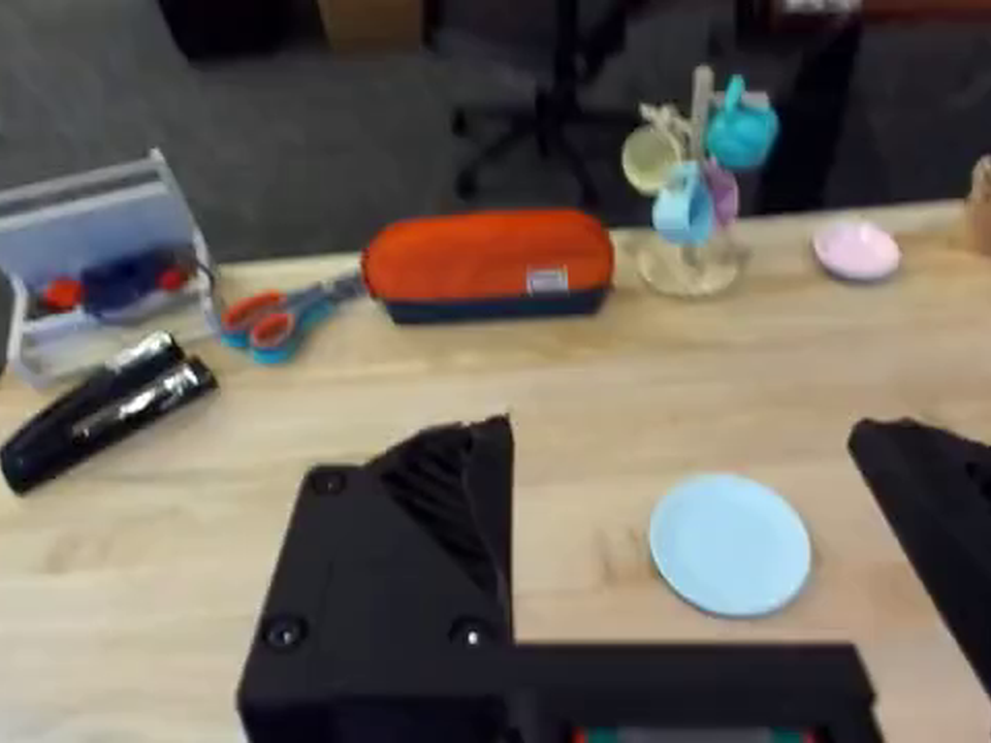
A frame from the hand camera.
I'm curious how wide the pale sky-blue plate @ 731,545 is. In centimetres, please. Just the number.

11.4

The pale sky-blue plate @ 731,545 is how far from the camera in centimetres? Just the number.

55.5

